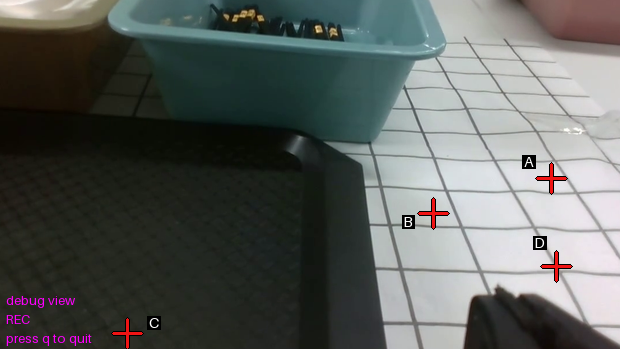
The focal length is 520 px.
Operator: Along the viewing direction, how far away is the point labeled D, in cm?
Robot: 32.1 cm.
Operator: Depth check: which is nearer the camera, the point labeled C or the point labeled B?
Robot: The point labeled C.
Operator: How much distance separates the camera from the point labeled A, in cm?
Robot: 39.6 cm.
